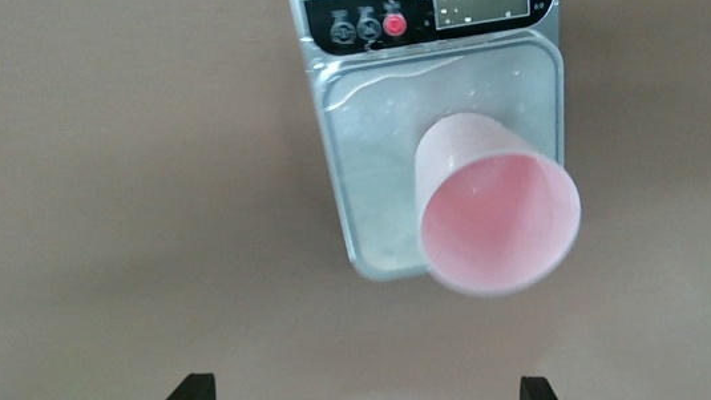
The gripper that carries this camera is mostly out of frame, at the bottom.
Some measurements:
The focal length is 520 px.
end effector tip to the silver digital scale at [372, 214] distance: 17.2 cm.
